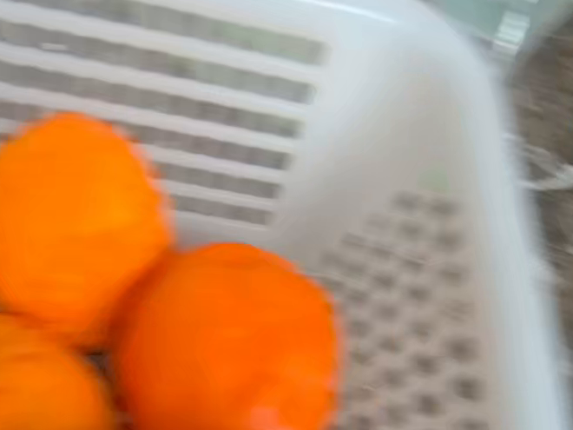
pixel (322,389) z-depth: 0.165m.
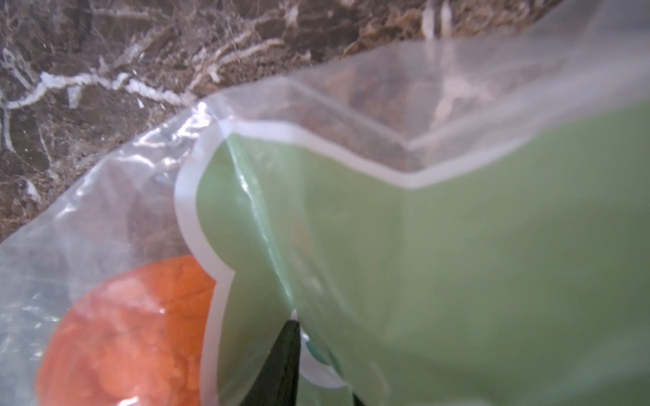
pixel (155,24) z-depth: 0.097m.
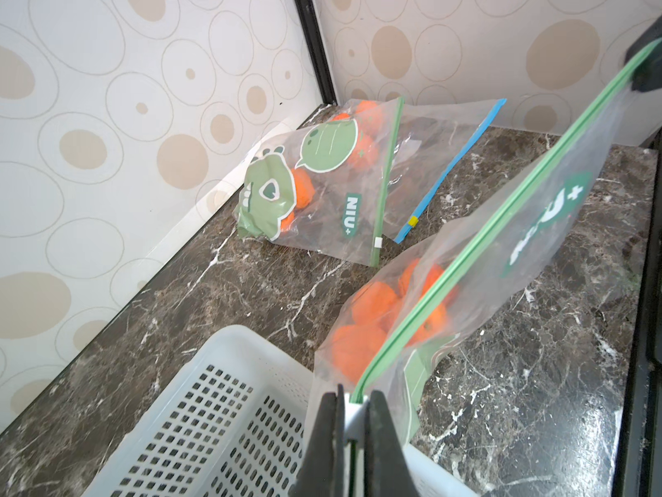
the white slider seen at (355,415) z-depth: 0.086m.
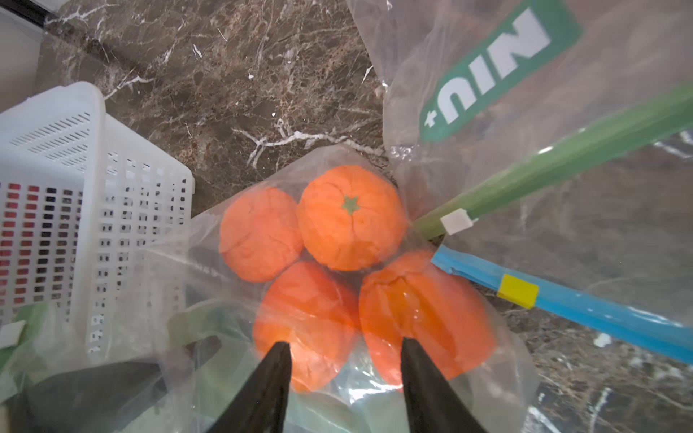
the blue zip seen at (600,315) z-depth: 0.103m.
